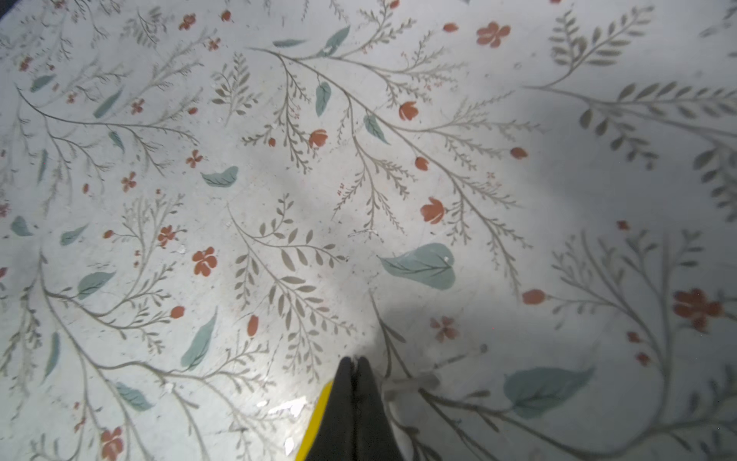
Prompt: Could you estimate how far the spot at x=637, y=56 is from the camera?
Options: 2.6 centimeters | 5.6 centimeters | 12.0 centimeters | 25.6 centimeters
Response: 12.0 centimeters

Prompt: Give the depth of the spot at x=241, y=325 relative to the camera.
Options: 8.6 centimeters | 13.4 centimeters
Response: 13.4 centimeters

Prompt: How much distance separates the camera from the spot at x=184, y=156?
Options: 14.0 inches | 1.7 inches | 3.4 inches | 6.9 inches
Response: 6.9 inches

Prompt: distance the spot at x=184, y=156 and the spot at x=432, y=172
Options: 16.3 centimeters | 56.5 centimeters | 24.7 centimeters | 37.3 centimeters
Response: 16.3 centimeters

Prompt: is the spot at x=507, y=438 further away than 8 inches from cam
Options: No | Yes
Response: No

